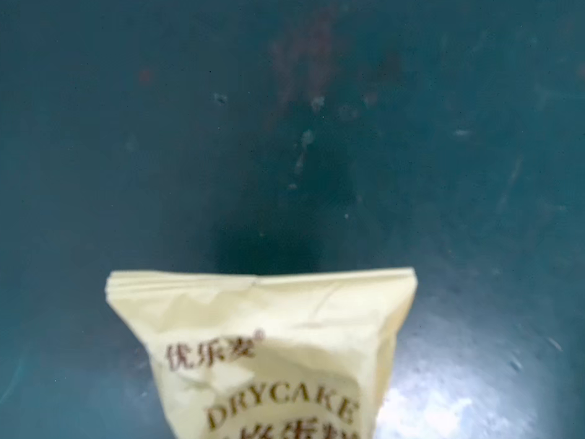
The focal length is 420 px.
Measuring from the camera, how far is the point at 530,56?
0.086 meters

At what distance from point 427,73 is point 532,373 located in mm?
71

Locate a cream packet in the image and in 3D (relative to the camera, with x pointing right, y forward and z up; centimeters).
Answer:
[264,388], at (-0.5, 7.0, -2.7)

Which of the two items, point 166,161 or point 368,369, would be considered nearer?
point 368,369

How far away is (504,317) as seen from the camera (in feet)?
0.323

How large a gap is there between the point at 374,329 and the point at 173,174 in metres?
0.053

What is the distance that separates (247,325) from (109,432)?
0.067 metres

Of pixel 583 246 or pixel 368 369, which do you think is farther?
pixel 583 246

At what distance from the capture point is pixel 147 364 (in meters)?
0.102

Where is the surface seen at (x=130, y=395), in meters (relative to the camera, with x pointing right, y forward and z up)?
(-0.042, 0.104, -0.043)

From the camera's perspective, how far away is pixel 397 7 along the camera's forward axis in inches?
3.32

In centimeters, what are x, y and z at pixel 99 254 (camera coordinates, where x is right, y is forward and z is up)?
(-4.6, 9.6, -0.8)

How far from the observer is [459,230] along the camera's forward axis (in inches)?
3.71

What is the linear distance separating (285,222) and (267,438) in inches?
1.65

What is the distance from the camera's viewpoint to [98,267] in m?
0.097

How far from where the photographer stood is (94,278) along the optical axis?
0.098 meters

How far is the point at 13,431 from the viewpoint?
0.108m
